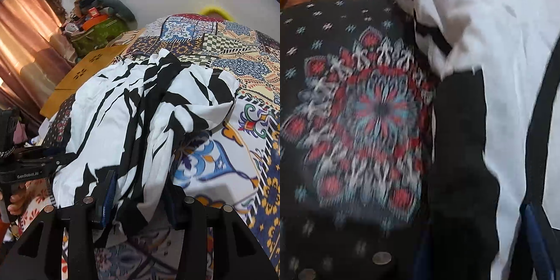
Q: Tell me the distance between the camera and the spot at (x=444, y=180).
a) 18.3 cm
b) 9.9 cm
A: b
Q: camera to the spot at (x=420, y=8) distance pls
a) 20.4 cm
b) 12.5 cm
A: b
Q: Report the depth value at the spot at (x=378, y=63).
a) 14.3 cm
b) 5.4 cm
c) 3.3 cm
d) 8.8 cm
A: a
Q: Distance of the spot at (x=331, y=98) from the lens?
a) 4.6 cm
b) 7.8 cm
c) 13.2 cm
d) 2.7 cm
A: c
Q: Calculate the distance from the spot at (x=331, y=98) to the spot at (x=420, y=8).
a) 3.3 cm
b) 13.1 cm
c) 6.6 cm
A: c
